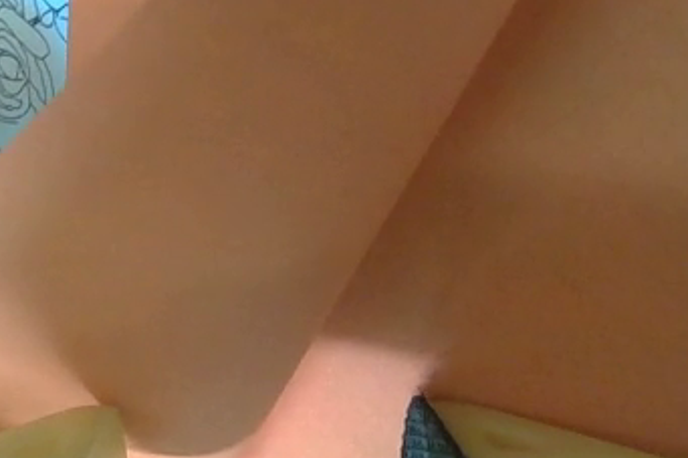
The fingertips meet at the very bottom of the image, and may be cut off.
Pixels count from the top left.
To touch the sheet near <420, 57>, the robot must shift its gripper 1.3 cm to the right, 4.9 cm up and 0.4 cm back.
